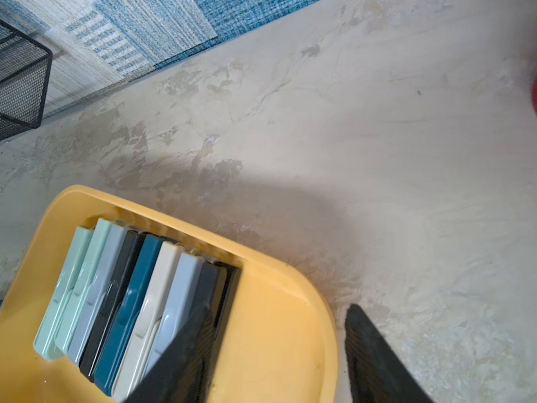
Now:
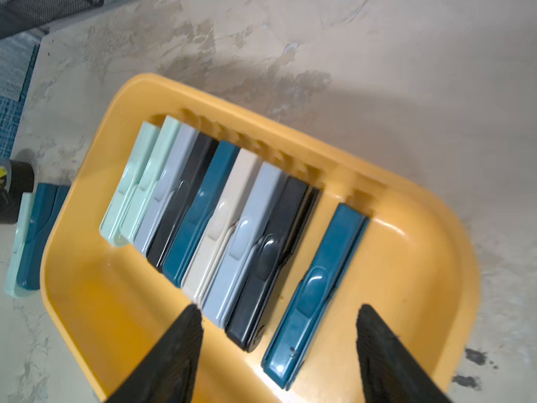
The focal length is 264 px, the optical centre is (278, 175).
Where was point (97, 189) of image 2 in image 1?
[31, 302]
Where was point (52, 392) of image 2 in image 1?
out of view
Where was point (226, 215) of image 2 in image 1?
[151, 310]
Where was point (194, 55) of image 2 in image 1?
[129, 155]
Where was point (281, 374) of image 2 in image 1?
out of view
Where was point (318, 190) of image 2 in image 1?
[237, 269]
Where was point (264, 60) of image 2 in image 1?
[188, 154]
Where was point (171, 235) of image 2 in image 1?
[103, 340]
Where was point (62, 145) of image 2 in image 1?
[5, 255]
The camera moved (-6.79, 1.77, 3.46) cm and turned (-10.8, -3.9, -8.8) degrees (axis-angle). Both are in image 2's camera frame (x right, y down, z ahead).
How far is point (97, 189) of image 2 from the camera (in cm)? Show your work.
Match in image 1: (31, 302)
Lens distortion: small, but non-square pixels can throw off triangulation
Estimated depth ≈ 31.0 cm
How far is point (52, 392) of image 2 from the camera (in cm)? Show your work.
Match in image 1: out of view, so can't triangulate
Estimated depth ≈ 34.4 cm
